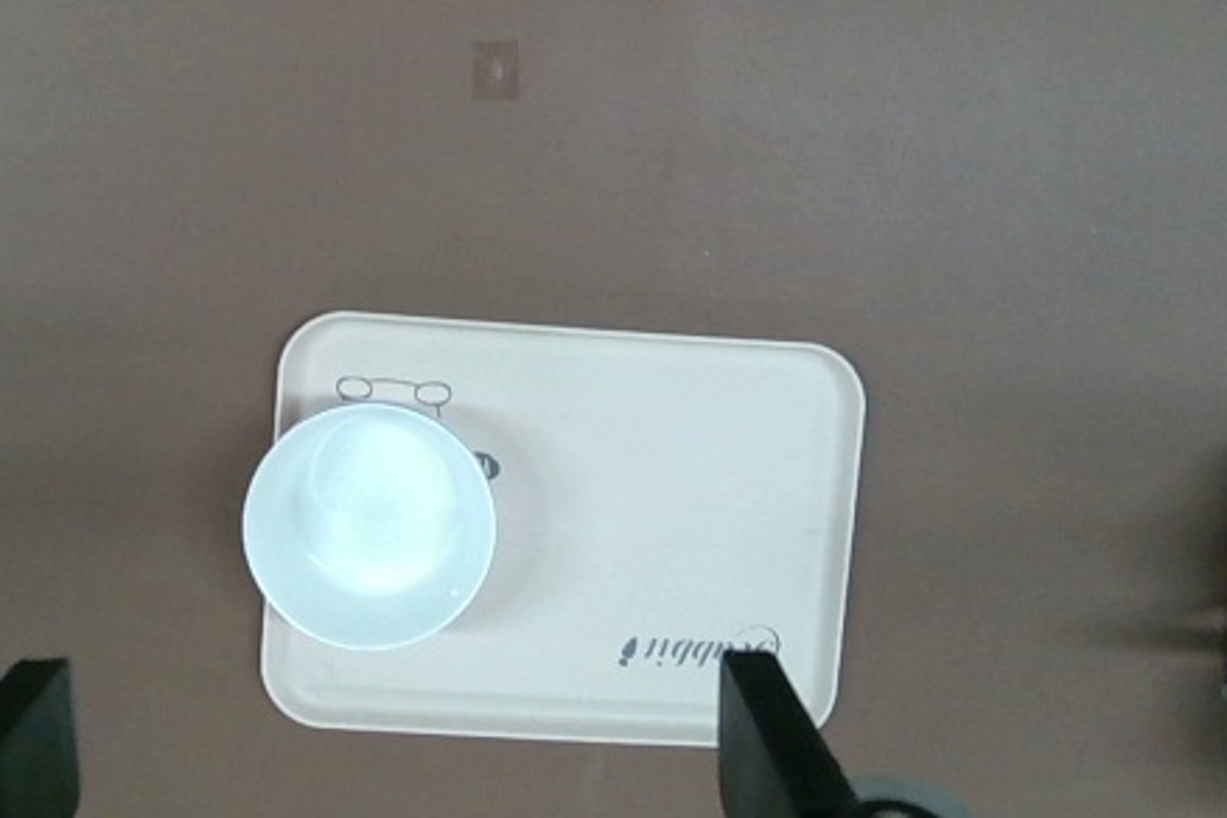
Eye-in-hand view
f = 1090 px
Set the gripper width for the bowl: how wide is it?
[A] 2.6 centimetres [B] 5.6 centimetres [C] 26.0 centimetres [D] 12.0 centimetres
D
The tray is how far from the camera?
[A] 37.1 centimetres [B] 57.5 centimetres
B
